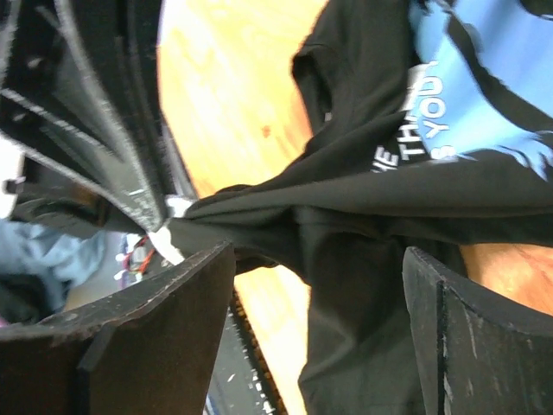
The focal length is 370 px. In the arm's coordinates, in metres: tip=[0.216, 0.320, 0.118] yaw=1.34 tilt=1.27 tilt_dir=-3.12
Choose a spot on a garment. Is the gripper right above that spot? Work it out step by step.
Garment: at (538, 151)
Spot straight below the gripper: (429, 273)
Offset right in the picture: about 0.073 m
Offset up in the picture: about 0.046 m
Picture right, in the arm's axes = (cos(yaw), sin(yaw)) = (cos(1.34), sin(1.34)) = (0.229, 0.973)
Picture up, in the arm's axes = (-sin(yaw), cos(yaw)) = (-0.973, 0.229)
Move = offset right * picture right + offset up * picture up = 0.073 * (0.229, 0.973) + 0.046 * (-0.973, 0.229) = (-0.028, 0.082) m
New position = tip + move = (0.216, 0.320) + (-0.028, 0.082) = (0.188, 0.402) m
Distance to move = sqrt((-0.028)^2 + 0.082^2) = 0.087 m
Lined up (within 0.02 m)? 0.087 >= 0.02, so no
